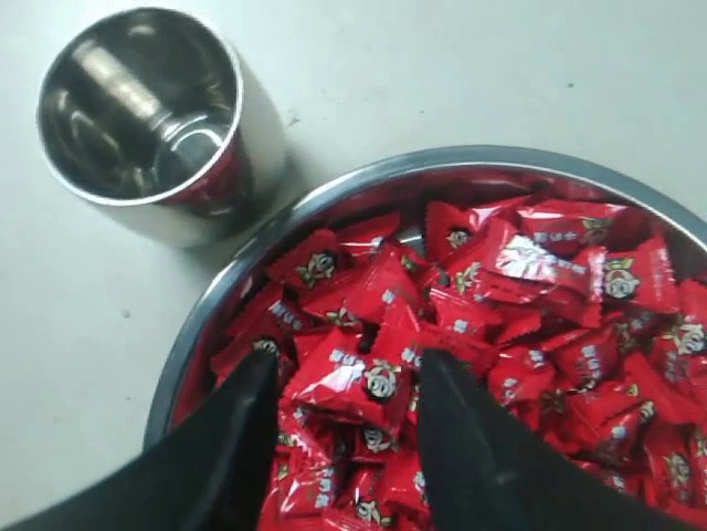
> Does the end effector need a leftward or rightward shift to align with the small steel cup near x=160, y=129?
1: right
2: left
2
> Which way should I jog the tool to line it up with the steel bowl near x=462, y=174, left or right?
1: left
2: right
2
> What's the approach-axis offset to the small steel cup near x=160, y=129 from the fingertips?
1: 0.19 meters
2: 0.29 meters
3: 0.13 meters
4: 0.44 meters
3
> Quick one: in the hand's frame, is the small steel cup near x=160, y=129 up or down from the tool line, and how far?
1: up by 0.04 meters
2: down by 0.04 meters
1
